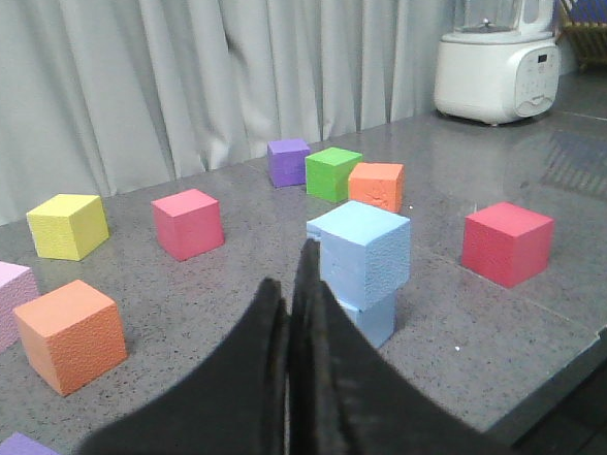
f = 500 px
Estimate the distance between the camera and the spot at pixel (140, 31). ~73.2 centimeters
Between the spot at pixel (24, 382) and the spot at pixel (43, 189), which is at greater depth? the spot at pixel (43, 189)
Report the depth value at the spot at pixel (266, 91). ~89.2 centimeters
